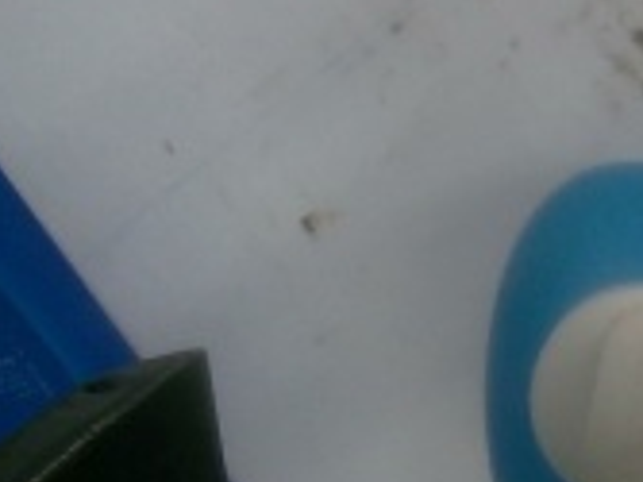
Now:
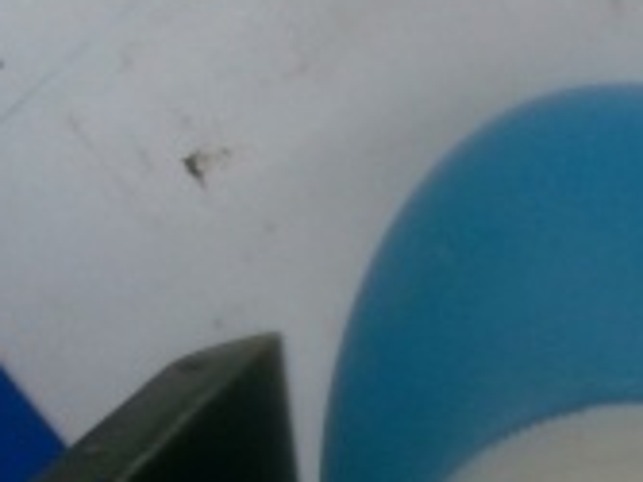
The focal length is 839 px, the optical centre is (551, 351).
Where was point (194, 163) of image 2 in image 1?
[309, 222]
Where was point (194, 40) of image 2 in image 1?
[314, 135]
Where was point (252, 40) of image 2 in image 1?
[356, 135]
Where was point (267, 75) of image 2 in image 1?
[366, 159]
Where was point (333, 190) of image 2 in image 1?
[410, 241]
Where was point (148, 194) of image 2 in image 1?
[273, 245]
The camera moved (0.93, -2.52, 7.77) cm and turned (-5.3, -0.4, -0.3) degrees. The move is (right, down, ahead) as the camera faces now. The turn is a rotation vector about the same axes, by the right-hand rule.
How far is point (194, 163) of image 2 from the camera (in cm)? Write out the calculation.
Match in image 1: (309, 222)
Lens distortion: small
Corrected for the turn = (309, 222) rotated by (5.3, 0.4, 0.3) degrees = (312, 140)
Parallax in x = 312 - 194 = 118 px
Pixels from centre = 312 - 551 = -239 px
Depth = (focal length · move right - pixels from centre · move ahead) / parallax = (839 · 0.93 - (-239) · 7.77) / 118 = (780.27 - (-1857.03)) / 118 = 2637.3 / 118 = 22.4 cm
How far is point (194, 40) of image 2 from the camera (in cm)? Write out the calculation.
Match in image 1: (314, 135)
Lens distortion: small
Corrected for the turn = (314, 135) rotated by (5.3, 0.4, 0.3) degrees = (315, 49)
Parallax in x = 315 - 194 = 121 px
Pixels from centre = 315 - 551 = -236 px
Depth = (focal length · move right - pixels from centre · move ahead) / parallax = (839 · 0.93 - (-236) · 7.77) / 121 = (780.27 - (-1833.72)) / 121 = 2613.99 / 121 = 21.6 cm
